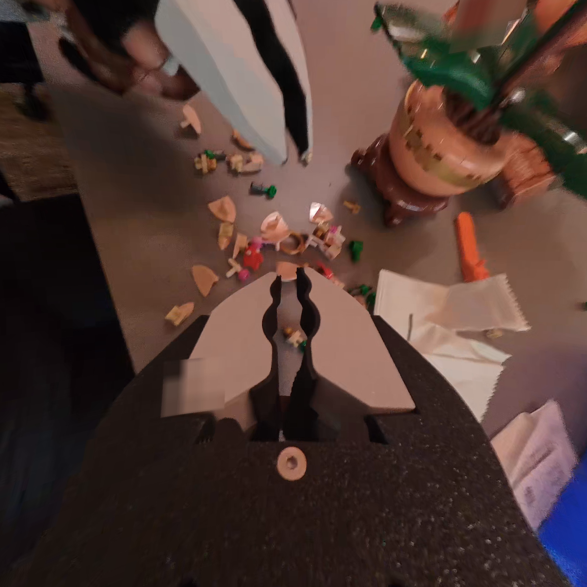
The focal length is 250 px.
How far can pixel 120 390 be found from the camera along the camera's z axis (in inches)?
8.82

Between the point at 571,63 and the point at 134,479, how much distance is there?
1.148 ft

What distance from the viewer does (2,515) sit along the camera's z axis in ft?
0.56

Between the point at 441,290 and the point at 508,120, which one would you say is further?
the point at 441,290

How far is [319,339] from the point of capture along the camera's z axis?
8.3 cm

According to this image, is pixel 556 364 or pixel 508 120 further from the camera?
pixel 556 364

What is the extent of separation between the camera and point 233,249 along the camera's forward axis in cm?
16.5

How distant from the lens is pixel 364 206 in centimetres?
20.7

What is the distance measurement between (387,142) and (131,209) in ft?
0.64

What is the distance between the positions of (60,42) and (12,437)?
254 millimetres

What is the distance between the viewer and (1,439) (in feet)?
0.57

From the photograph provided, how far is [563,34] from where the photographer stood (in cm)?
11.1

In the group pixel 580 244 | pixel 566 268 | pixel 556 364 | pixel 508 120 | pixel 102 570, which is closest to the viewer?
pixel 102 570

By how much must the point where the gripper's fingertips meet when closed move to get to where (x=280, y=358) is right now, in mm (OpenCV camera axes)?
(-7, 52, 13)

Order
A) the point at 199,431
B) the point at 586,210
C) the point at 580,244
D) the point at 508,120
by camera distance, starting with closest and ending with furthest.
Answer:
the point at 199,431 < the point at 508,120 < the point at 580,244 < the point at 586,210

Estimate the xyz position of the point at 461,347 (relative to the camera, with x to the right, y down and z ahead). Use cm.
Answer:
(10.9, 3.5, 16.0)

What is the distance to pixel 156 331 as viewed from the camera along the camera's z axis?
0.457ft

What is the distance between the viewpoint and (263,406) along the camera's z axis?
0.07 m

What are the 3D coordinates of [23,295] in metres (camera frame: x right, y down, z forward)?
(-0.245, 0.002, 0.223)

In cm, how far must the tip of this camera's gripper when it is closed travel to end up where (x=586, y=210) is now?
42.0

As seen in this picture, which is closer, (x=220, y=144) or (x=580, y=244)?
(x=220, y=144)

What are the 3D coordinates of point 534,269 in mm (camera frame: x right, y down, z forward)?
(246, -25, 251)

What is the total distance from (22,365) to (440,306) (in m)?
0.32

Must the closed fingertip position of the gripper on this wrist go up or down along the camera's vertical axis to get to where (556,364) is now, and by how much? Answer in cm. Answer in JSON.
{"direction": "down", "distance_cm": 7.5}

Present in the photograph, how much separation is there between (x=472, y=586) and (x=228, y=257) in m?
0.16

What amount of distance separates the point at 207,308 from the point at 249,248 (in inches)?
1.84

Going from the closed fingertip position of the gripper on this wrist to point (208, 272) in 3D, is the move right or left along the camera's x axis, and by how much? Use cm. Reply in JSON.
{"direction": "left", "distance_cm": 5.0}
